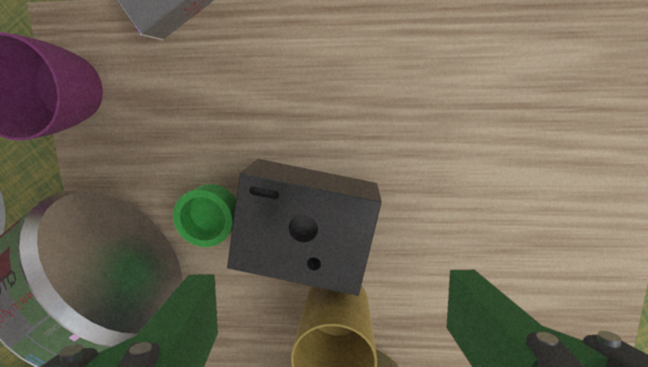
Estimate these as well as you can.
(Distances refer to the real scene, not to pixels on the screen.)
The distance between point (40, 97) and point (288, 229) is 0.16 metres.
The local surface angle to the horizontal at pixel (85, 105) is 82°.
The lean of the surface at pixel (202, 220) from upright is 90°.
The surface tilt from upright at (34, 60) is 14°.
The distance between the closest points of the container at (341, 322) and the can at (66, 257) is 0.06 metres.
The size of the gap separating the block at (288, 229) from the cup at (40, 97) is 0.09 metres.
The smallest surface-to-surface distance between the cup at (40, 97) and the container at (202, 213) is 0.06 metres.
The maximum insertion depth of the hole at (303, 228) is 0.01 metres.
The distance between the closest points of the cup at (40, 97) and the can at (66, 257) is 0.03 metres.
